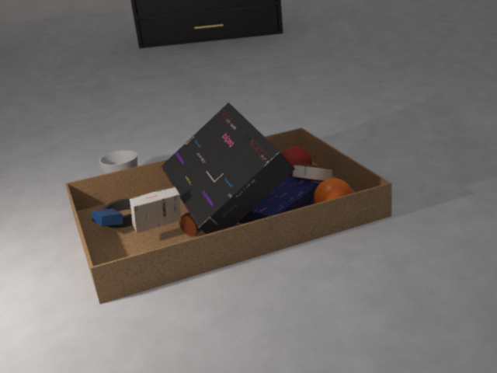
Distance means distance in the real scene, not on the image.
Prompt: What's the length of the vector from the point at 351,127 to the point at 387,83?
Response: 0.44 m

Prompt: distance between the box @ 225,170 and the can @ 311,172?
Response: 0.21 m

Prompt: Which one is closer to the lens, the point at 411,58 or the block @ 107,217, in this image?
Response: the block @ 107,217

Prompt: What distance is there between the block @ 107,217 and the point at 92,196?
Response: 0.19 m

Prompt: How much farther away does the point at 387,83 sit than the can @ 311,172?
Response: 0.79 m

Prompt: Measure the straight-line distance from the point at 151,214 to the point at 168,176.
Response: 0.14 m

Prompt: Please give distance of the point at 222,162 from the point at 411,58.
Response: 1.42 m

